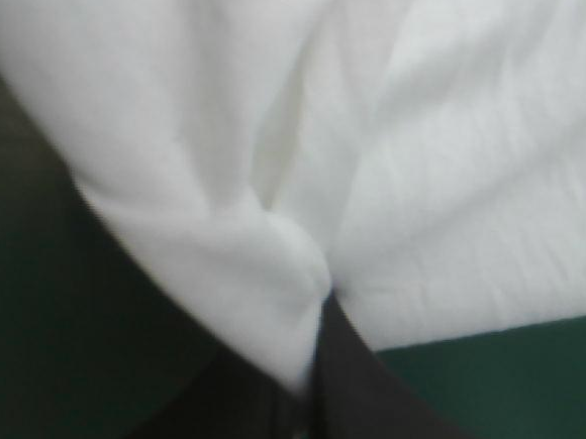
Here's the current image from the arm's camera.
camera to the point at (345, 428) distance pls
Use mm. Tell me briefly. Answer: The camera sees the point at (345, 428) at a depth of 66 mm.
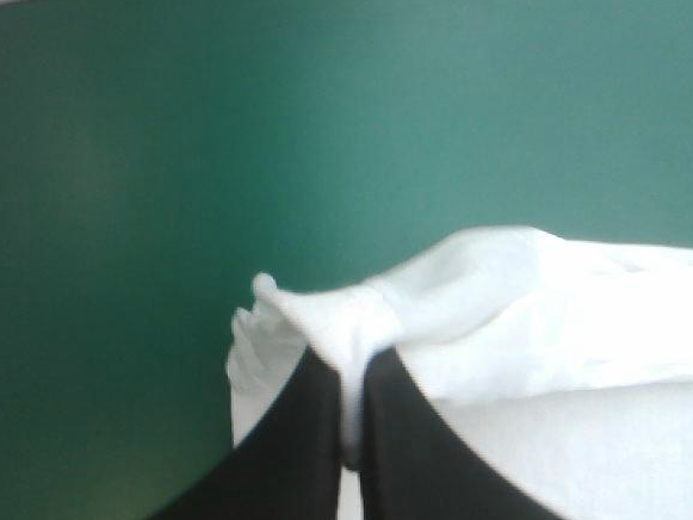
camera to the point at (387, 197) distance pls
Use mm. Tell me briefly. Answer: The camera sees the point at (387, 197) at a depth of 296 mm.
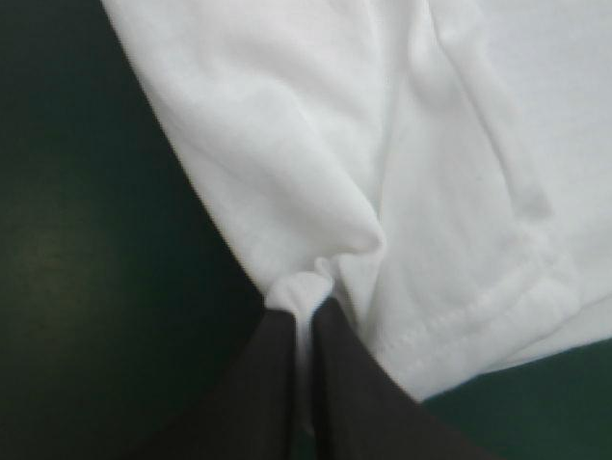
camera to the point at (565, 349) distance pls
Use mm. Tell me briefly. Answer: The camera sees the point at (565, 349) at a depth of 155 mm.
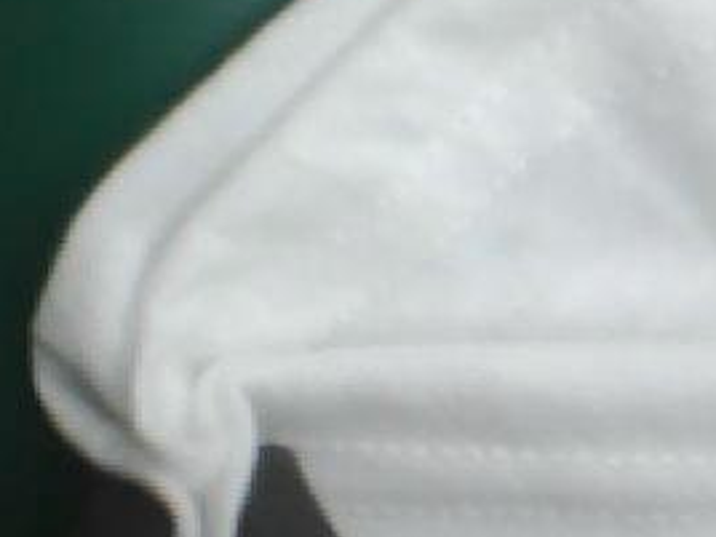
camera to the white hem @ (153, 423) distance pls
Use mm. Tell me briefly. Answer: The camera sees the white hem @ (153, 423) at a depth of 114 mm.
